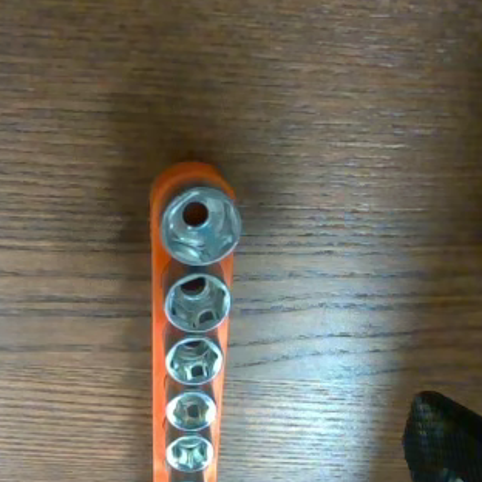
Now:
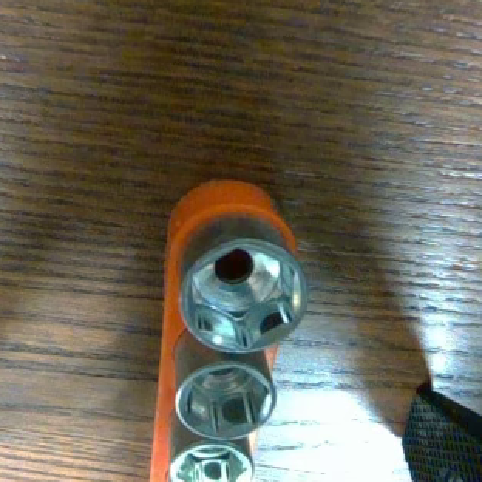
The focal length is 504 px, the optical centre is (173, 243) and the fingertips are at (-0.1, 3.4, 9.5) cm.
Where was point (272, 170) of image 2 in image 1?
[217, 152]
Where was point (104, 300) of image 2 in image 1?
[108, 256]
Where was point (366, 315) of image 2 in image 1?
[297, 252]
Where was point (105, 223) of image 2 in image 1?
[106, 198]
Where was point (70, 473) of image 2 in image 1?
[93, 401]
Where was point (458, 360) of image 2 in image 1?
[368, 281]
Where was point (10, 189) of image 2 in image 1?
[38, 179]
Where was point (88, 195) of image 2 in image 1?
[94, 179]
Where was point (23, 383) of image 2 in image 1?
[54, 327]
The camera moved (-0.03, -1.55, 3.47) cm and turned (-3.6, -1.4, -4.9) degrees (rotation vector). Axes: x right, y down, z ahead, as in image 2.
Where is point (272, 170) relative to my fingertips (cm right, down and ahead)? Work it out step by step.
Match in image 1: (217, 152)
Lens distortion: small
With the camera's turn undone = (217, 152) rotated by (3.6, 1.4, 4.9) degrees = (239, 123)
Disparity in y = 123 - 170 = -47 px
Pixels from centre = 123 - 243 = -120 px
Depth = (focal length * move down - pixels from centre * move ahead) / disparity = (504 * (-1.55) - (-120) * 3.47) / (-47) = (-781.2 - (-416.4)) / (-47) = -364.8 / (-47) = 7.8 cm
Right of the camera = (x - centre x) * depth / focal length = (272 - 173) * 7.8 / 504 = 1.5 cm
Down from the camera = (y - centre y) * depth / focal length = (170 - 243) * 7.8 / 504 = -1.1 cm
From the fingertips = (right, down, depth) - fingertips = (1.5, -1.1, 7.8) - (-0.1, 3.4, 9.5) = (1.6, -4.5, -1.7) cm
If I closed now, would that point be between the fingertips? no
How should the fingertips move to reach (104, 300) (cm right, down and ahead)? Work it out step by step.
Match in image 1: (108, 256)
Lens distortion: small
With the camera's turn undone = (108, 256) rotated by (3.6, 1.4, 4.9) degrees = (121, 219)
Disparity in y = 219 - 300 = -81 px
Pixels from centre = 219 - 243 = -24 px
Depth = (focal length * move down - pixels from centre * move ahead) / disparity = (504 * (-1.55) - (-24) * 3.47) / (-81) = (-781.2 - (-83.28)) / (-81) = -697.92 / (-81) = 8.6 cm
Right of the camera = (x - centre x) * depth / focal length = (104 - 173) * 8.6 / 504 = -1.2 cm
Down from the camera = (y - centre y) * depth / focal length = (300 - 243) * 8.6 / 504 = 1.0 cm
From the fingertips = (right, down, depth) - fingertips = (-1.2, 1.0, 8.6) - (-0.1, 3.4, 9.5) = (-1.1, -2.4, -0.9) cm
If I closed now, would that point be between the fingertips? no
